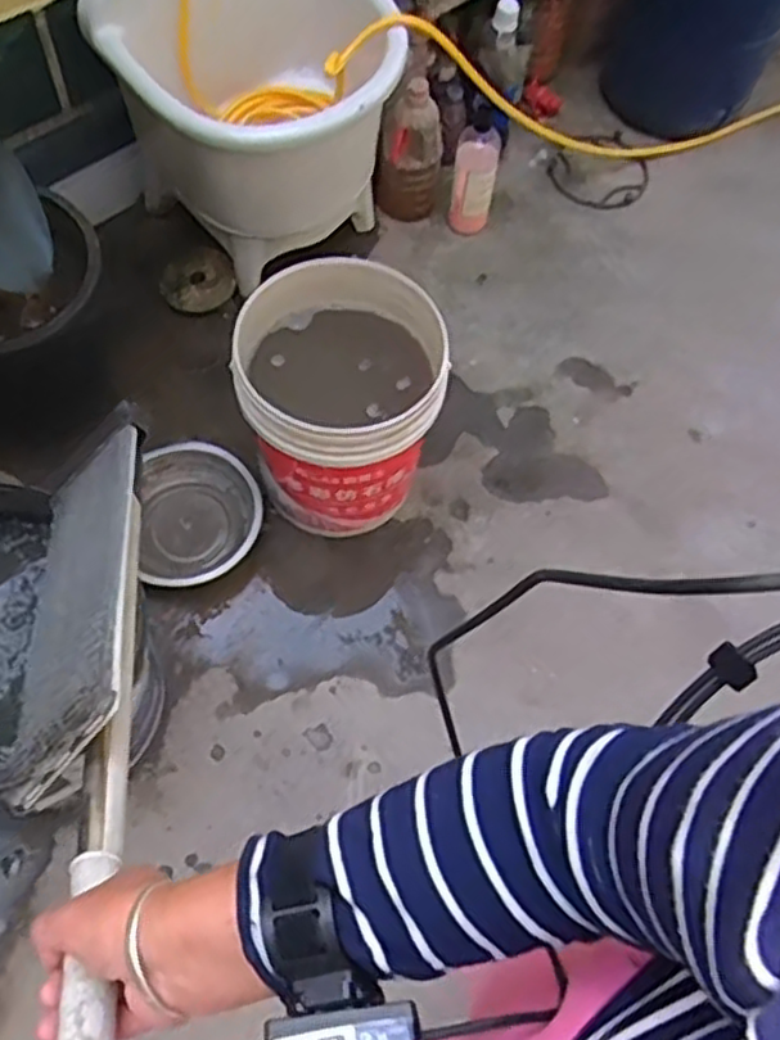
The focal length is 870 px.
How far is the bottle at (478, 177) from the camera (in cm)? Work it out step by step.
Edge pixels: (486, 103), (461, 234)
Physical span ≈ 26.7 cm
Span in pixels = √((486 − 461)² + (234 − 103)²) = 133 px
Distance = focal length × physical span ÷ span in pixels = 870 × 26.7 ÷ 133 = 174.7 cm
